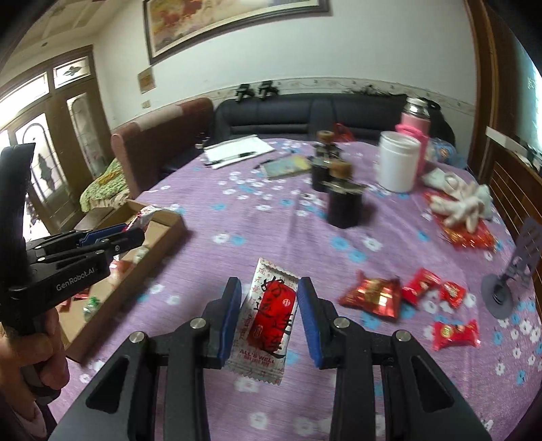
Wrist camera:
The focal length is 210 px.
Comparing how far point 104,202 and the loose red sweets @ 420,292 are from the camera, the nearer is the loose red sweets @ 420,292.
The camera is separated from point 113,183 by 1.678 meters.
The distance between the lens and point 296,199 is 0.372 meters.
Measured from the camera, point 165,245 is 0.297 meters away.
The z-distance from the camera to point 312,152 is 0.527 meters.
